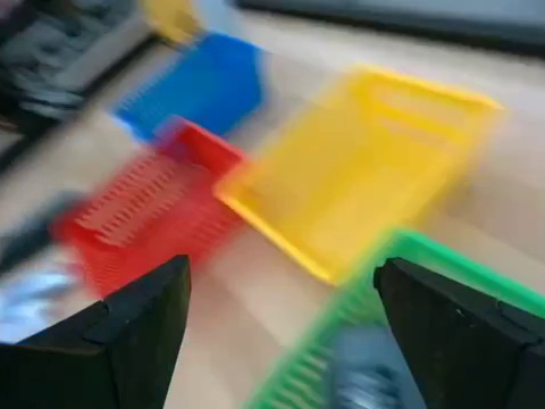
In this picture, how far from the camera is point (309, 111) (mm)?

290 mm

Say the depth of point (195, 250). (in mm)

297 mm

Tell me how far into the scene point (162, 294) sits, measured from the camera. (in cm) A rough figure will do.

8 cm

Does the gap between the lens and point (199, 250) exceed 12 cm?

Yep

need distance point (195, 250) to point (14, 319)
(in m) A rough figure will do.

0.19 m

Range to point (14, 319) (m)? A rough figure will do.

0.32 m

